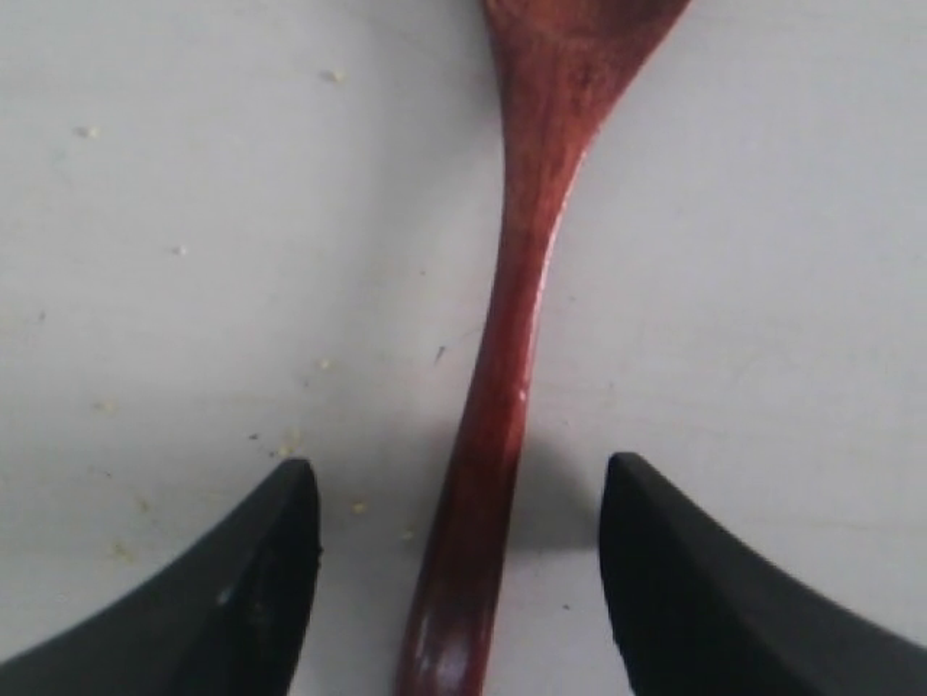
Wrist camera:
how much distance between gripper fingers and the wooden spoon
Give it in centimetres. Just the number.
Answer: 7
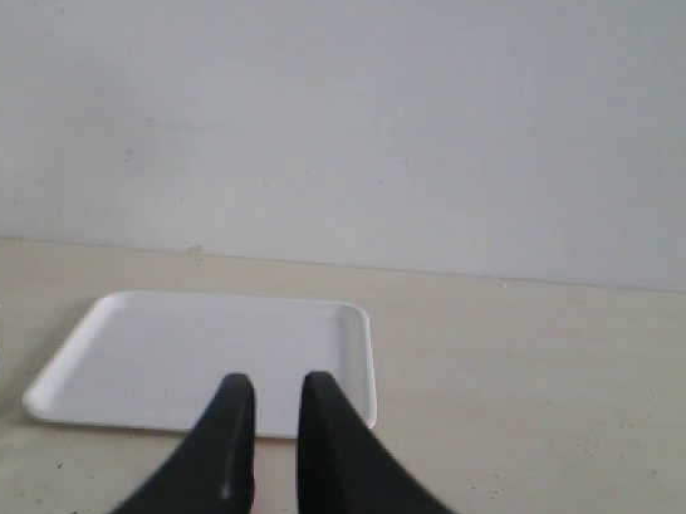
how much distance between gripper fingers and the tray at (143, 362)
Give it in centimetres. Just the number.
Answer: 42
